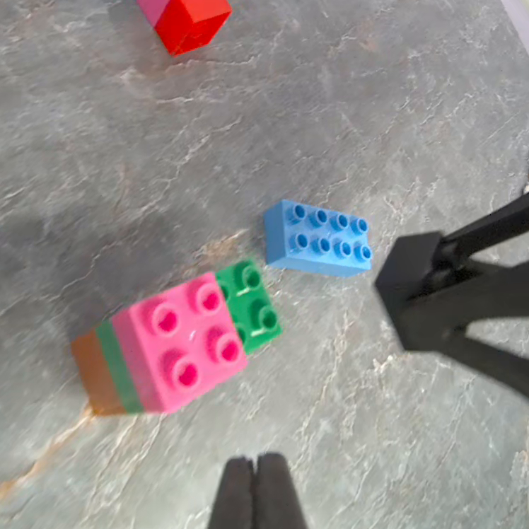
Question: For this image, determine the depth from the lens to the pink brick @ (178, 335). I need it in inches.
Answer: About 5.8 inches from the camera.

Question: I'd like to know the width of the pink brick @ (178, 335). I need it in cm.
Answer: 3.5 centimeters, roughly.

